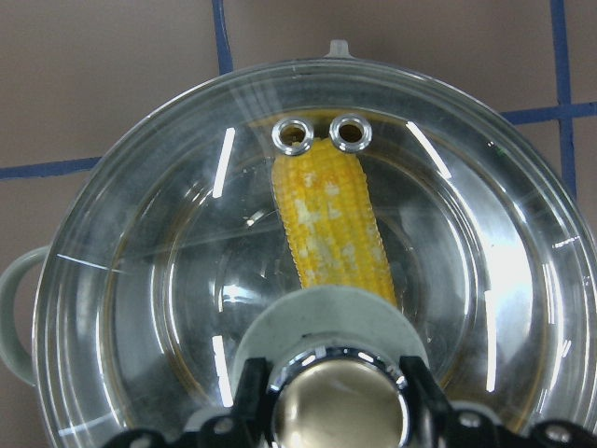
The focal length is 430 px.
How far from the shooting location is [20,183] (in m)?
0.32

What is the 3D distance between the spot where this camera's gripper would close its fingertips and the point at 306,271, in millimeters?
74

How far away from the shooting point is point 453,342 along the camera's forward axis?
23.4cm

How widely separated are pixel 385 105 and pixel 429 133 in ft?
0.08

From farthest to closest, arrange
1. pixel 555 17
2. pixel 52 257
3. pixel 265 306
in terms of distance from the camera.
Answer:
1. pixel 555 17
2. pixel 265 306
3. pixel 52 257

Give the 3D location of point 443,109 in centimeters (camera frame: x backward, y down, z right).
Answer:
(-18.5, -4.8, 6.0)

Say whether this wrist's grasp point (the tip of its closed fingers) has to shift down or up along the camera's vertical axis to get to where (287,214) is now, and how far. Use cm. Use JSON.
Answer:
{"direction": "up", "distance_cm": 6.4}

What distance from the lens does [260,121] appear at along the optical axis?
19.6 cm

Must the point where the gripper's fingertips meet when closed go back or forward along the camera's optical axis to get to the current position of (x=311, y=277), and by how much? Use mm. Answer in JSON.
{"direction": "forward", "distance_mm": 64}

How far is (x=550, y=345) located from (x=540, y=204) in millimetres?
64

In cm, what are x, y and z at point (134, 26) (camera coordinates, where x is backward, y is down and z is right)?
(-31.0, -14.0, -12.2)

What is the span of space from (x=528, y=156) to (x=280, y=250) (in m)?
0.14

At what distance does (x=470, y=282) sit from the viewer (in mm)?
225

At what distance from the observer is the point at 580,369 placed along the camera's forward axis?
0.19 metres

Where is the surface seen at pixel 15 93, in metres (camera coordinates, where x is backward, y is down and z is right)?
(-0.313, -0.093, -0.211)

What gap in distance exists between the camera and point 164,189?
0.659 ft

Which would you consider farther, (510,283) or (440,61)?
(440,61)

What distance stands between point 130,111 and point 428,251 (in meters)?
0.23

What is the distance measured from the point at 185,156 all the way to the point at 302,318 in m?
0.10

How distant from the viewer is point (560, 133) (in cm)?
31.3

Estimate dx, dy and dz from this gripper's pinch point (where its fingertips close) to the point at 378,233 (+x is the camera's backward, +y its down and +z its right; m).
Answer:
(-0.070, -0.053, 0.029)

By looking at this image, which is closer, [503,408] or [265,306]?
[503,408]

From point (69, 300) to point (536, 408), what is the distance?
21.1 cm

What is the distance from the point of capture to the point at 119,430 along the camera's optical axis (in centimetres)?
19.2

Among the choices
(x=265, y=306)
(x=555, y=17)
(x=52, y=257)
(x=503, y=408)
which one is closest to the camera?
(x=52, y=257)

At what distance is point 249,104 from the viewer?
0.19 meters
